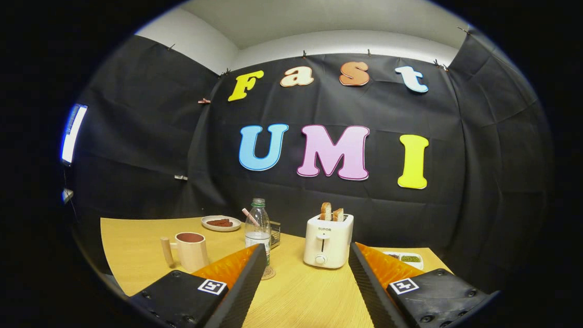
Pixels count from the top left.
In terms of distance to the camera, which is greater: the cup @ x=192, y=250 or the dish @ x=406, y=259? dish
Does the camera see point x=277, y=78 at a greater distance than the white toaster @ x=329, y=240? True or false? true
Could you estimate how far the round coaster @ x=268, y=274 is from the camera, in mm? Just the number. 341
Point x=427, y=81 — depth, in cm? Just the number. 66.7
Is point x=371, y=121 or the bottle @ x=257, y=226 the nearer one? bottle @ x=257, y=226
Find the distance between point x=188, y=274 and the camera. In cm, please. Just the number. 6.3
